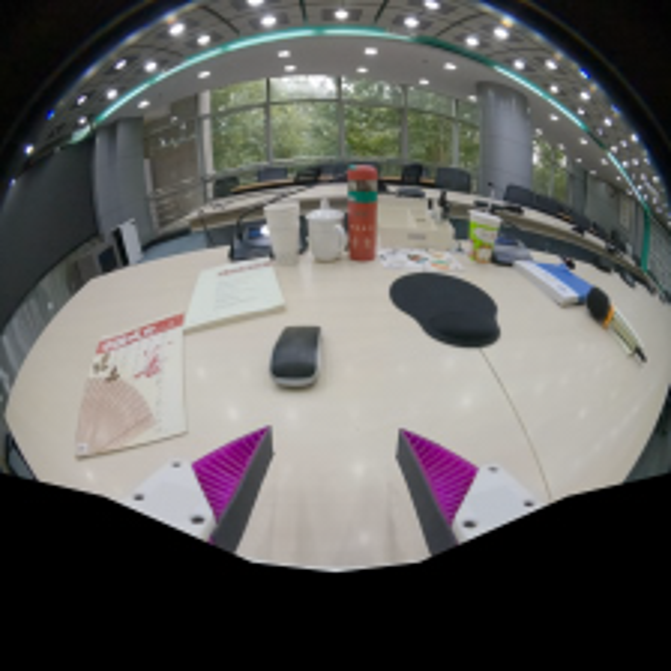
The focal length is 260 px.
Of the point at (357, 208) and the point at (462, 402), the point at (357, 208) is higher.
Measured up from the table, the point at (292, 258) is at 18 mm.
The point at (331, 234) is 71 mm above the table.
